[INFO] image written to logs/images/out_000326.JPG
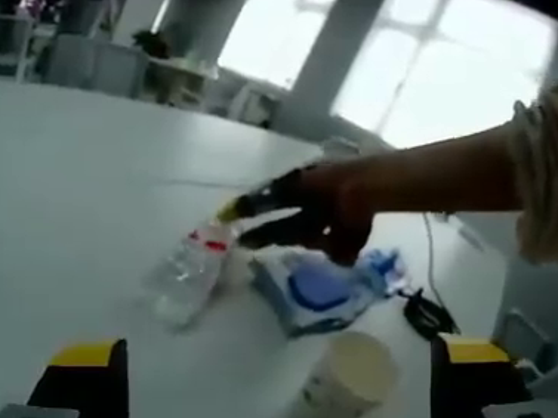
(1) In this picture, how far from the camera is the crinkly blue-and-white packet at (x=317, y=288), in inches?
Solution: 16.3 inches
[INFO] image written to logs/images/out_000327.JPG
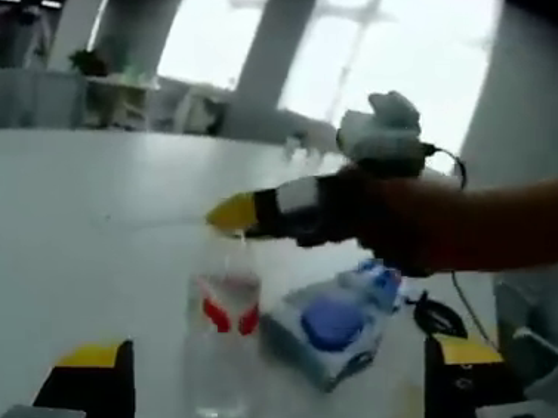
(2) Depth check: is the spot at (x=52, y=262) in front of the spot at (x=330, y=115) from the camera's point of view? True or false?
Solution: True
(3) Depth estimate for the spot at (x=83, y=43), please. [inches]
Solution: 158.6 inches
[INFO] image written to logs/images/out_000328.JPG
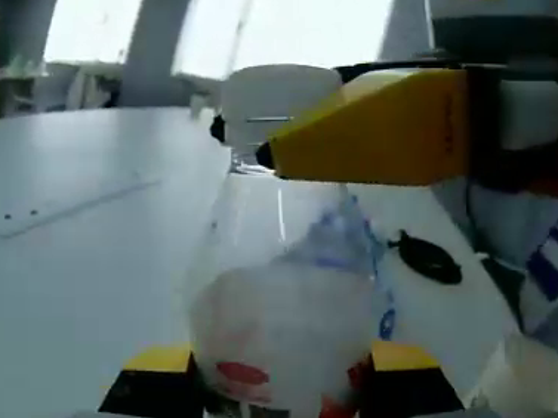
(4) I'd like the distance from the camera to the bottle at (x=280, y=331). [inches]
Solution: 2.8 inches
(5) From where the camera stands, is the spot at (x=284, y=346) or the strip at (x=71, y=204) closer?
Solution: The spot at (x=284, y=346)
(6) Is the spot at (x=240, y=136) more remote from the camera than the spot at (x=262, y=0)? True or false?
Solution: False
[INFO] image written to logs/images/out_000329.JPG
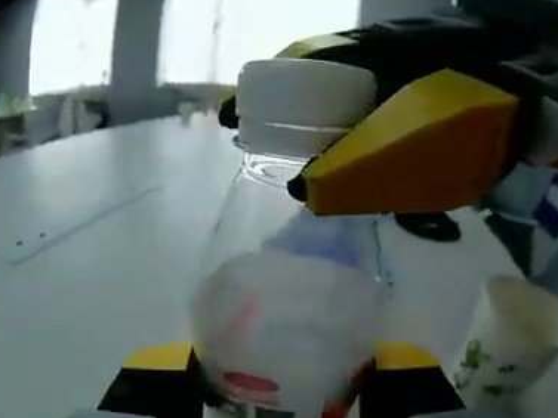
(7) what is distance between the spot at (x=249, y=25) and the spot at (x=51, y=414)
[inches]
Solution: 107.2 inches
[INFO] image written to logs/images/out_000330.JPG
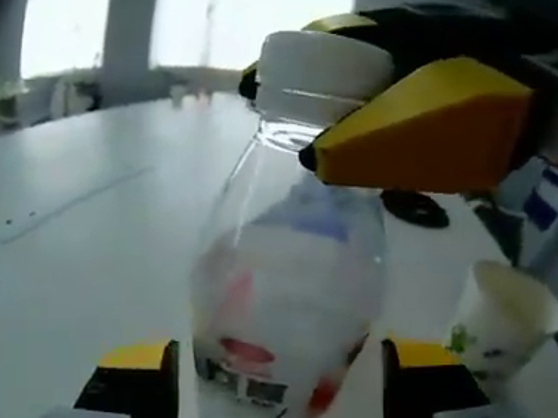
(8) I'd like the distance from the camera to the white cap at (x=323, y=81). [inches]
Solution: 2.4 inches
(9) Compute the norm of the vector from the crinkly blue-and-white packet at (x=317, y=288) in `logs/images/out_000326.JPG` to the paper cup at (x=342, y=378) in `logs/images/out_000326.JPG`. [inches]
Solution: 8.7 inches
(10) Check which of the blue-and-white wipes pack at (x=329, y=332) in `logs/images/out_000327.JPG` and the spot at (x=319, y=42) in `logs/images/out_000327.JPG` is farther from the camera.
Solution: The spot at (x=319, y=42) in `logs/images/out_000327.JPG`
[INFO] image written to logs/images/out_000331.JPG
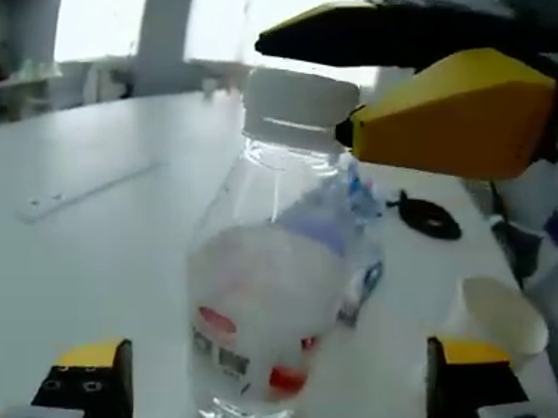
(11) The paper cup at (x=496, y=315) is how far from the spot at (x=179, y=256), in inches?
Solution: 10.4 inches
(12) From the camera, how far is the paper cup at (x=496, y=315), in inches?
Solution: 5.7 inches
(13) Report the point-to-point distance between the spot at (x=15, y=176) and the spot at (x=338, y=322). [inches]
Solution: 19.6 inches
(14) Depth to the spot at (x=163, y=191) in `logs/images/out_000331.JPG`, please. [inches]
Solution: 15.8 inches
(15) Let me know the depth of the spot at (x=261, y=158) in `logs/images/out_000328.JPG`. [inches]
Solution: 2.6 inches
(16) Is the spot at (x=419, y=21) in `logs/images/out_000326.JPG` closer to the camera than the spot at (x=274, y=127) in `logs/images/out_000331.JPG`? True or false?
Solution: False
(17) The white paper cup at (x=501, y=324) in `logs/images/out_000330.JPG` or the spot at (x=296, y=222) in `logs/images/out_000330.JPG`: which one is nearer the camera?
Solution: The spot at (x=296, y=222) in `logs/images/out_000330.JPG`
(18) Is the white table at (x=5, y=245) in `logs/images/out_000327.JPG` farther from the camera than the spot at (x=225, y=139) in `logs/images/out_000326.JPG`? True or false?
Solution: False
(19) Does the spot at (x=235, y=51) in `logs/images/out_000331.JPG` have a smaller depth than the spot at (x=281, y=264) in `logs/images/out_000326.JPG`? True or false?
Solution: False
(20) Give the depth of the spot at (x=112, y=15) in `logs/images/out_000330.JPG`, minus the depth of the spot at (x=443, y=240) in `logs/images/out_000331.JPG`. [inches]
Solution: 77.3 inches
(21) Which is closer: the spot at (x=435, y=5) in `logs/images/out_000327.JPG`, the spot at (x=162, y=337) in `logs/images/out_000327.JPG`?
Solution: The spot at (x=162, y=337) in `logs/images/out_000327.JPG`
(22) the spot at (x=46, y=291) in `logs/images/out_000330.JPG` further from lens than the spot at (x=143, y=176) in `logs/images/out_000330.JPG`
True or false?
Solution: False
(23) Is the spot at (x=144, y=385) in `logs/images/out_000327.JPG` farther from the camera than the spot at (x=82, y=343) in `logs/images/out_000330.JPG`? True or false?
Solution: True
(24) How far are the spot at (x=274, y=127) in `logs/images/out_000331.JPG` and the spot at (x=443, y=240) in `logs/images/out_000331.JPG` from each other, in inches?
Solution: 16.4 inches
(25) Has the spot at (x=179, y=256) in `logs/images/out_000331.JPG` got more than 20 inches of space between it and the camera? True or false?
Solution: False
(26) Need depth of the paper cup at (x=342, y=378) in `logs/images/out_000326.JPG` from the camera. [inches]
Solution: 7.7 inches
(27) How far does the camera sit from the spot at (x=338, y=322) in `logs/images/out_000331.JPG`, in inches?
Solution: 9.5 inches
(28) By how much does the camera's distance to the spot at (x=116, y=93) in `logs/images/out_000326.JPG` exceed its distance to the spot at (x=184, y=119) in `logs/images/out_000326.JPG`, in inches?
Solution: 7.1 inches
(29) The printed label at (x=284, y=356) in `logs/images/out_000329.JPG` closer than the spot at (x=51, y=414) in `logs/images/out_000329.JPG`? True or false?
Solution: True
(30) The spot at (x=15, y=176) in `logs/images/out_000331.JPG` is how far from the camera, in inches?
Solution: 14.2 inches
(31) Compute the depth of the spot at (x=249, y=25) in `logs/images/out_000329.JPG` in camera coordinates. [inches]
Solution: 90.0 inches
